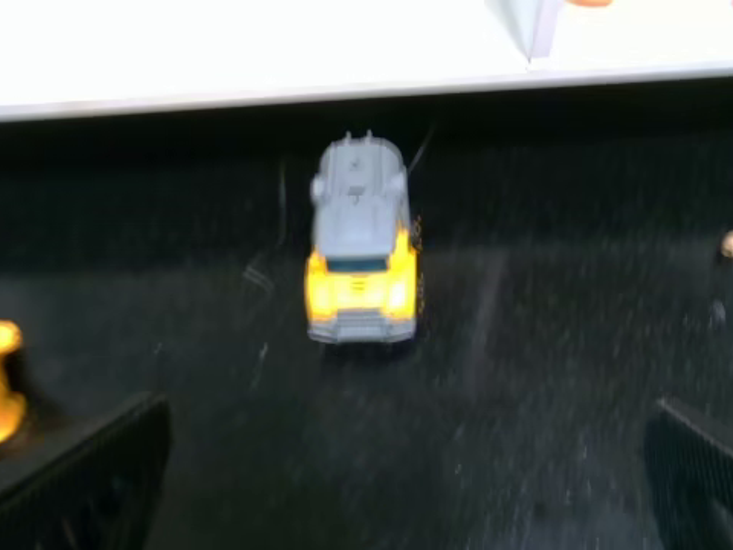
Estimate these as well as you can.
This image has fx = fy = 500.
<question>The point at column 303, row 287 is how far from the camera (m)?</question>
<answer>About 0.312 m</answer>
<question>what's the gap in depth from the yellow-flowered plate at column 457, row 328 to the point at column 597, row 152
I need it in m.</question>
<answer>I don't see a yellow-flowered plate.</answer>
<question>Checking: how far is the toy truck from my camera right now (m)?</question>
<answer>About 0.242 m</answer>
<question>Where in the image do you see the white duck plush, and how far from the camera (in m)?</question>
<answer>This image doesn't seem to have a white duck plush in it.</answer>
